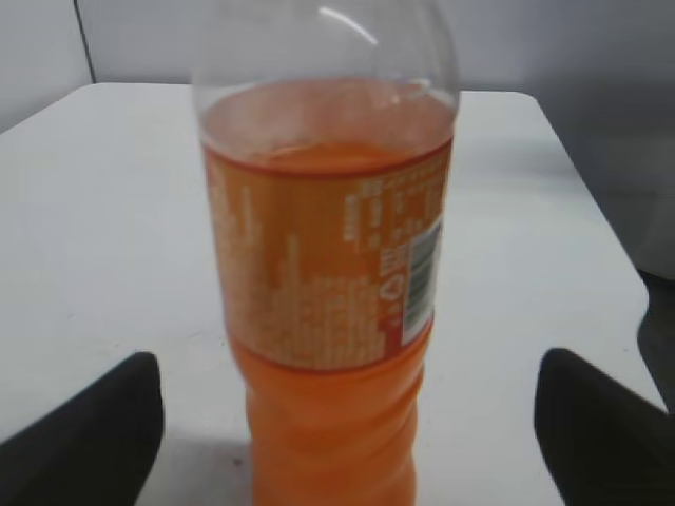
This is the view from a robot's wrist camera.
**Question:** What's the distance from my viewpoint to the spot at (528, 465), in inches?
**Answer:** 9.2 in

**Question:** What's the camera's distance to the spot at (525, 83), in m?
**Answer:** 0.656 m

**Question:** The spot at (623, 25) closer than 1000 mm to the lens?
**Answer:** yes

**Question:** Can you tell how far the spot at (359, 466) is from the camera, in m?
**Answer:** 0.161 m

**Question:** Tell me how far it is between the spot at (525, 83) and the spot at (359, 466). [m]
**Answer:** 0.605 m

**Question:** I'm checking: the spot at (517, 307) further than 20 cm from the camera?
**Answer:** yes

